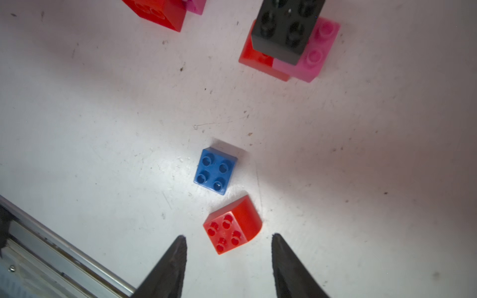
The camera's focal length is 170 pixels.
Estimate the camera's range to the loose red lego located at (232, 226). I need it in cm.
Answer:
The loose red lego located at (232, 226) sits about 15.8 centimetres away.
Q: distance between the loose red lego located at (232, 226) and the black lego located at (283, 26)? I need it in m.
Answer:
Just about 0.151 metres.
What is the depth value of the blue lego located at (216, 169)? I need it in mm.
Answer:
I'd say 155 millimetres.
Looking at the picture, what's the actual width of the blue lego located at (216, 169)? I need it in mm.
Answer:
The blue lego located at (216, 169): about 32 millimetres.
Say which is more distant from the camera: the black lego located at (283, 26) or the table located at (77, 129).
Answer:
My answer is the table.
